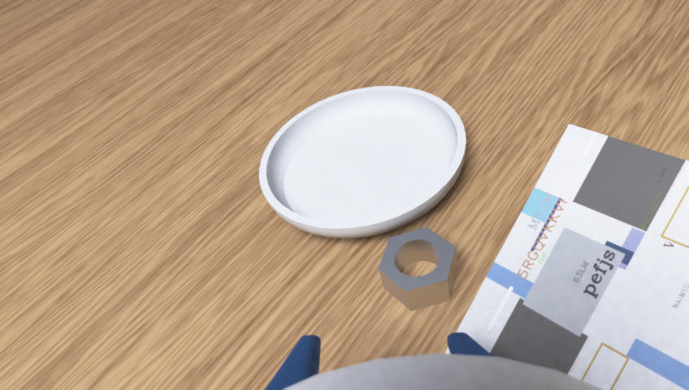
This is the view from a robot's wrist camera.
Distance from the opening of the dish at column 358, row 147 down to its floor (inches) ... 0.5in
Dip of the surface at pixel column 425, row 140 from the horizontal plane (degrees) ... 0 degrees
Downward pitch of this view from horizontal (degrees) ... 44 degrees
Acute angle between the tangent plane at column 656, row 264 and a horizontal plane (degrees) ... 31 degrees
